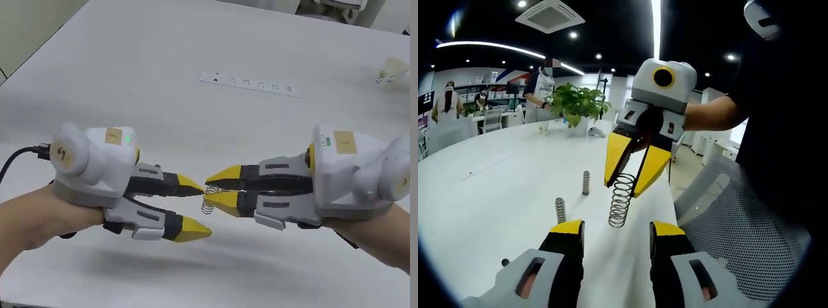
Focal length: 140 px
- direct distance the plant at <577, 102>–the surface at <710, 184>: 0.742 m
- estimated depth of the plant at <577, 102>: 0.707 m
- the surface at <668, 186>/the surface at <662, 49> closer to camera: the surface at <668, 186>
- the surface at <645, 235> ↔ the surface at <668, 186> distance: 0.212 m
